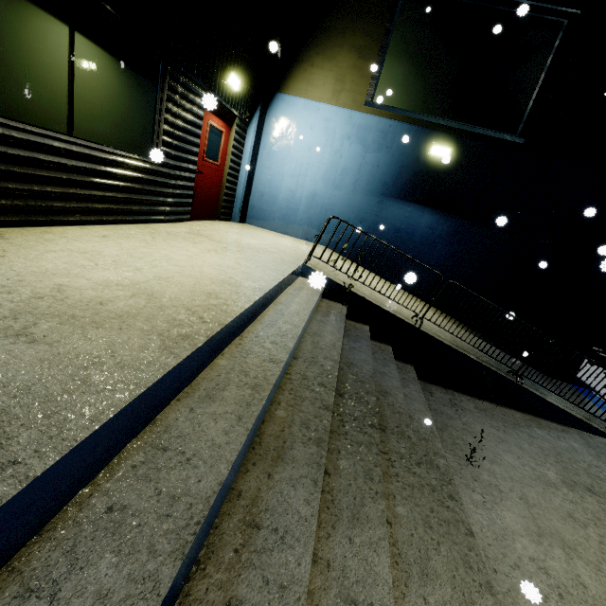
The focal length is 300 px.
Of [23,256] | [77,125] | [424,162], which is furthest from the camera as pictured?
[424,162]

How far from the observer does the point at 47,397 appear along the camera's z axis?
4.18ft

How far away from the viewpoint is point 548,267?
798 cm

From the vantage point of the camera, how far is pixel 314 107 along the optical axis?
7949mm

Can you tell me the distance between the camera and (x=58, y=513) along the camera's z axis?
1.12m

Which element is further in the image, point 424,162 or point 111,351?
point 424,162

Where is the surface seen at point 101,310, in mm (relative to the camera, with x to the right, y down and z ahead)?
(-1375, 49, 2070)

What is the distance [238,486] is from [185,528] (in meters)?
0.54

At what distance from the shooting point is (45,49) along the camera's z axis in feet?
10.3

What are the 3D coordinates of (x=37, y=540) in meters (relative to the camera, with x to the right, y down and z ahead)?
(-0.90, 0.81, 1.03)

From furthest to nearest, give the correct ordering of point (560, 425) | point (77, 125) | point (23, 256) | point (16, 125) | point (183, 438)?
1. point (560, 425)
2. point (77, 125)
3. point (16, 125)
4. point (23, 256)
5. point (183, 438)

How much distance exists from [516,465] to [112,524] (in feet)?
15.8

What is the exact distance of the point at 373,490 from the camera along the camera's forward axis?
2.22 metres

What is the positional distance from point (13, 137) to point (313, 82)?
703 centimetres

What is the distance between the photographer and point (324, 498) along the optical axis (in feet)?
6.73

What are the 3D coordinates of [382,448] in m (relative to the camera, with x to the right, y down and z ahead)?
(0.79, 1.44, 3.01)

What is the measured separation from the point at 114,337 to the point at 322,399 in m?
1.69

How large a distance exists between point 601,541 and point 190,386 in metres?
4.58

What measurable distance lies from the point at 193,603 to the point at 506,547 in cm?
311

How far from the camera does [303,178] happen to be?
27.8 feet

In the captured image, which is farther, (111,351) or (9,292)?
(9,292)

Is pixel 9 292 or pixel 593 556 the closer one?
pixel 9 292

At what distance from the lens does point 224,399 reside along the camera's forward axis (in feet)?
6.37
